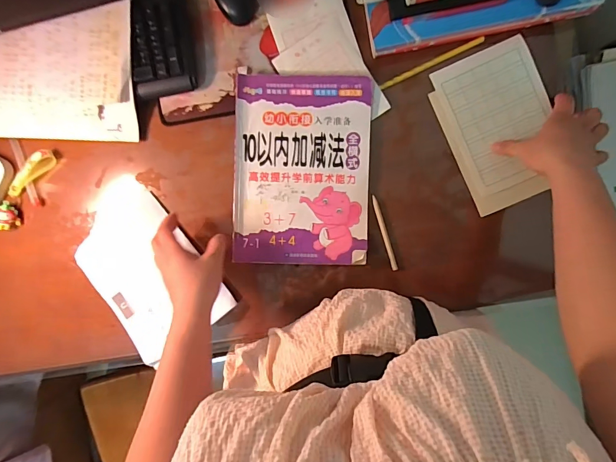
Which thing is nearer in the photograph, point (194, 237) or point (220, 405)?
point (220, 405)

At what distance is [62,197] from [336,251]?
1.378 ft

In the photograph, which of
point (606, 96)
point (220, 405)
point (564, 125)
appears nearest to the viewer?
point (220, 405)

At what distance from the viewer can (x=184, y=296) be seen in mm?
411

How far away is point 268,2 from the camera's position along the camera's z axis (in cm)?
51.8

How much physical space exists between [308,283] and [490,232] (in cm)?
26.9

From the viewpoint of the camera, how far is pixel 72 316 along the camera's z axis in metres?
0.57

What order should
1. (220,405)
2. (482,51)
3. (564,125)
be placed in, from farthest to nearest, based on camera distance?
(482,51) → (564,125) → (220,405)

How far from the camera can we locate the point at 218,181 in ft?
1.75

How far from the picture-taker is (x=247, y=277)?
21.59 inches

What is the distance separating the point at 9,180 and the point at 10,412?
2.941 ft

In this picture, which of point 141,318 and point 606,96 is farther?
point 606,96

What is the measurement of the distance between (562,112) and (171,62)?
500 millimetres

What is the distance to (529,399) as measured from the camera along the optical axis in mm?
222

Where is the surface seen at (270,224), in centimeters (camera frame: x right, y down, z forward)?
(-5.2, -0.9, 51.6)

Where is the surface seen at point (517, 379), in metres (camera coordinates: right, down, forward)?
(0.132, 0.094, 0.234)

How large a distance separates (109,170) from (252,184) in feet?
0.73

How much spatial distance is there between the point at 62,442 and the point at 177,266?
120.2 cm

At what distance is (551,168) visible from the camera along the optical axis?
400 millimetres

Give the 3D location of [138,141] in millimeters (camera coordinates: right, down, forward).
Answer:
(-245, -130, 534)

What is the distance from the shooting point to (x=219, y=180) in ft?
1.75

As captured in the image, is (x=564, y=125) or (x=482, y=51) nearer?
(x=564, y=125)

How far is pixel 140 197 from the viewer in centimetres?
54.0
